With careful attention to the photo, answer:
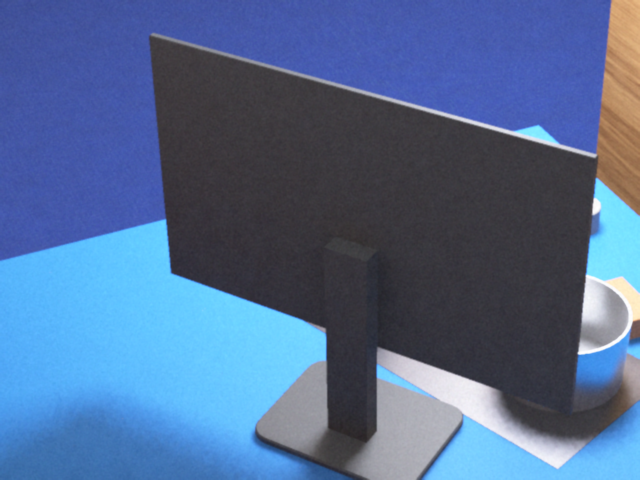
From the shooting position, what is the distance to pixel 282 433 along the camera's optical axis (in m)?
1.862

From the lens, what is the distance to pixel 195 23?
14.038ft

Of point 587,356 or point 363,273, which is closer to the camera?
point 363,273

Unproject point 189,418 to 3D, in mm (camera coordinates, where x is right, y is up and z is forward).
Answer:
(-162, -222, 1903)

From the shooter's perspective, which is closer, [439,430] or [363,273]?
[363,273]

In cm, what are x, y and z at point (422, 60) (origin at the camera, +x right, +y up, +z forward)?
(27.3, 47.9, 407.6)

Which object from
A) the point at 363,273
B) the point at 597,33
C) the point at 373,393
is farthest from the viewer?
the point at 597,33

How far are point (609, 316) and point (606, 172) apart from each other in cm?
63.2

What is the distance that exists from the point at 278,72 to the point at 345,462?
1.579 feet

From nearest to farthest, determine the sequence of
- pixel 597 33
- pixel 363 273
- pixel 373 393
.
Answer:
1. pixel 363 273
2. pixel 373 393
3. pixel 597 33

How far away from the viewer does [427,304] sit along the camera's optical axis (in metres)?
1.713

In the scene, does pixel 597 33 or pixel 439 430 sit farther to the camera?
pixel 597 33

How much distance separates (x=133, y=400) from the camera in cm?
193.3

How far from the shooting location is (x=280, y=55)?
411.4 cm

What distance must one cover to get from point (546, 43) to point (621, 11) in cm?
176.6

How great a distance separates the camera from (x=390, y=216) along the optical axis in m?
1.674

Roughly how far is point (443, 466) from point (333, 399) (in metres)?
0.153

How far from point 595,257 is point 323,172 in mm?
620

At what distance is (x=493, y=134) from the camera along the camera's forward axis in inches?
60.81

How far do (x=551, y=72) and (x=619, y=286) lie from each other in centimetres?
202.6

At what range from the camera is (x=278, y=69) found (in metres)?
1.655

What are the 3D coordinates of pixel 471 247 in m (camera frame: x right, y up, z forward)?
(0.162, -0.008, 1.636)

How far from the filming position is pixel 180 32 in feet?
13.896
